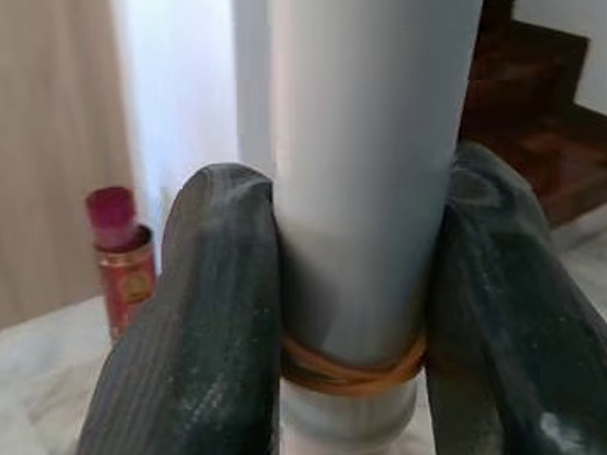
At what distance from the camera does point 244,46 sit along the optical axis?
859 millimetres

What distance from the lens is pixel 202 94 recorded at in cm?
95.2

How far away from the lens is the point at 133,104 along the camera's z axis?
3.946 ft

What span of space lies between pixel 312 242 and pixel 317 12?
2.6 centimetres

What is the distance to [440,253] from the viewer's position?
3.22 inches

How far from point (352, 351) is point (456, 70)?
36 mm

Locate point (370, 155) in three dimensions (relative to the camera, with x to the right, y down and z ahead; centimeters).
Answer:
(0.7, -0.7, 7.0)

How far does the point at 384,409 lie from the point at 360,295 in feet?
0.073

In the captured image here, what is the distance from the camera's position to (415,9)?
6.1 cm

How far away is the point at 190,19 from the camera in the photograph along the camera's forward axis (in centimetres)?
91.5

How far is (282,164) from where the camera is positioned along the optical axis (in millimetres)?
77

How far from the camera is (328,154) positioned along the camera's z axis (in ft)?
0.232

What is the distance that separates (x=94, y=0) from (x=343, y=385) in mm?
1176

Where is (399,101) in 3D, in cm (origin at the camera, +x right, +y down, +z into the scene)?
(0.9, -1.2, 6.7)

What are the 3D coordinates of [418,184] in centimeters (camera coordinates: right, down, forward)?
(1.2, -0.5, 7.3)

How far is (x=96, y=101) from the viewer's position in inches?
48.04

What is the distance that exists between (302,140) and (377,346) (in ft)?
0.094
